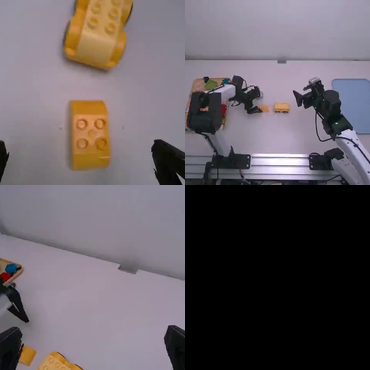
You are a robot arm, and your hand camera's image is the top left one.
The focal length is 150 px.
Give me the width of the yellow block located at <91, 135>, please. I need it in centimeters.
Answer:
Close to 3.3 centimetres.
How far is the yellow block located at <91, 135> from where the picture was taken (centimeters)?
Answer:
That's 12.8 centimetres.
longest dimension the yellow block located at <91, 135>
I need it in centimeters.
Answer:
About 5.9 centimetres.
